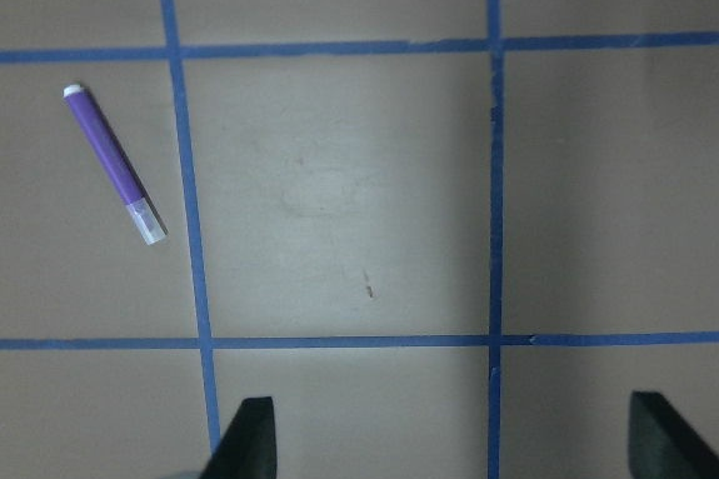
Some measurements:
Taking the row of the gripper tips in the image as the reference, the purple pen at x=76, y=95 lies above it.
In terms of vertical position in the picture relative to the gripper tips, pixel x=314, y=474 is further down.
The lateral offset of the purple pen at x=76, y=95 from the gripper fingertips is 26.1 cm to the left.
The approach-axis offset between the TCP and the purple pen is 28.8 cm.
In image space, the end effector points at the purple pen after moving up.
